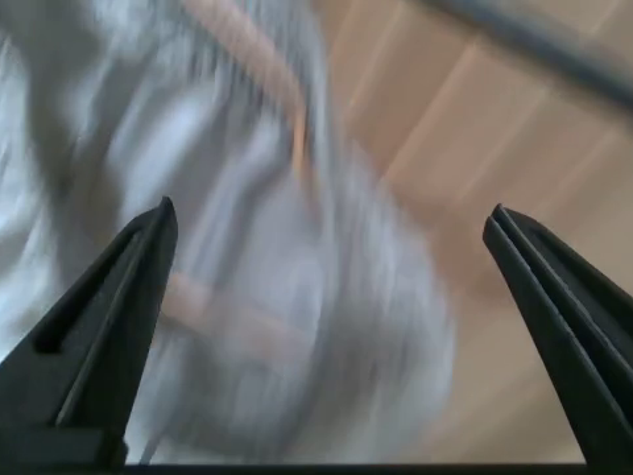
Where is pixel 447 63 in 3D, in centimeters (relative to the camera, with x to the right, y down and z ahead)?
(14.9, -19.7, 48.8)

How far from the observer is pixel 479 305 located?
0.633 meters

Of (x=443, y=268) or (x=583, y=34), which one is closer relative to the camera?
(x=583, y=34)

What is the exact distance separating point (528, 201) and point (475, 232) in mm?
78

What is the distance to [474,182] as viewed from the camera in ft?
1.790

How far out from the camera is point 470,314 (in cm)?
64.7

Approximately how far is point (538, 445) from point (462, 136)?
0.552 m

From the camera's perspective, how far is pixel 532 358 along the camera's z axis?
642 mm

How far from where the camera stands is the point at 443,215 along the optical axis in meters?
0.582

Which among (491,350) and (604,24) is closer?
(604,24)

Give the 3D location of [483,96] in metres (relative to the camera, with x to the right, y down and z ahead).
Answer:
(0.190, -0.161, 0.492)

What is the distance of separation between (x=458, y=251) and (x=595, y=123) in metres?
0.221

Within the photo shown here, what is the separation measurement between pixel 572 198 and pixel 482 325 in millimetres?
229

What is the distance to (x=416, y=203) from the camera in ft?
1.935

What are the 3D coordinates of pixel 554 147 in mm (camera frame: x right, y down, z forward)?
(271, -103, 492)

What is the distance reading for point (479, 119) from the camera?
0.506 meters

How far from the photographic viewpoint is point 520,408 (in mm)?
696

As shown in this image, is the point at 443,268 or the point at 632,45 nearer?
the point at 632,45

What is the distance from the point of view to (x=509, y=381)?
0.676 m

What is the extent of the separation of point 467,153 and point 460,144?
1.4 centimetres

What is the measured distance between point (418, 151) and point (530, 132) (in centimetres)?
12.8
